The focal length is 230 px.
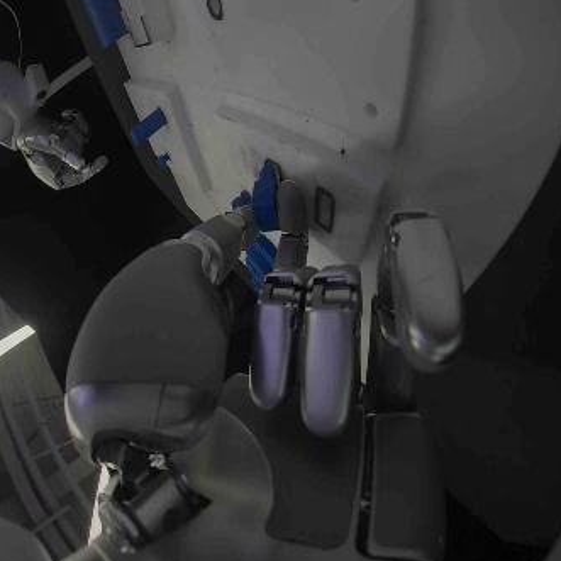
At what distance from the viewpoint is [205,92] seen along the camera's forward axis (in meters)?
0.136

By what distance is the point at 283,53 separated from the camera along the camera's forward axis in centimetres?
7.1

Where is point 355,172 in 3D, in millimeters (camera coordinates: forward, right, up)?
(91, 33, 36)

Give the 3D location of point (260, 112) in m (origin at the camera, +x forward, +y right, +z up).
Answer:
(0.115, -0.010, 0.076)

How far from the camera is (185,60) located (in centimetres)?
12.5

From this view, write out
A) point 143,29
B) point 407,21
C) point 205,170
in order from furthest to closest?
point 205,170 > point 143,29 > point 407,21

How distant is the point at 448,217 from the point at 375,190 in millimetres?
31

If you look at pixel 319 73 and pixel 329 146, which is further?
pixel 329 146

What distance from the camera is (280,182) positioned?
0.125m

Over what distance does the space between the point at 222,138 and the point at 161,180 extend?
1.409 ft

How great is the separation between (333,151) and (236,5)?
0.069 meters

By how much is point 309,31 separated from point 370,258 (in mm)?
98

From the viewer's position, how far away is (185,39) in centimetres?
10.9

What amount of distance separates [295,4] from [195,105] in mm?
135

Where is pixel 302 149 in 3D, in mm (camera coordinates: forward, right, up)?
(102, 12, 50)

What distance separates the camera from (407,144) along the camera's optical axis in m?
0.072

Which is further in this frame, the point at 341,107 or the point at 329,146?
the point at 329,146

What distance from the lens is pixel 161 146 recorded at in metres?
0.248

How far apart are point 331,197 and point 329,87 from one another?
0.145 ft

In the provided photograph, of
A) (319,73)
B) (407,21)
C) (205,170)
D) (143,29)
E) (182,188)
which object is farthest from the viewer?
(182,188)

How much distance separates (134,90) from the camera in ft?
0.650

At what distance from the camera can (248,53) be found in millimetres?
81

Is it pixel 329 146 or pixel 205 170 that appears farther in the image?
pixel 205 170
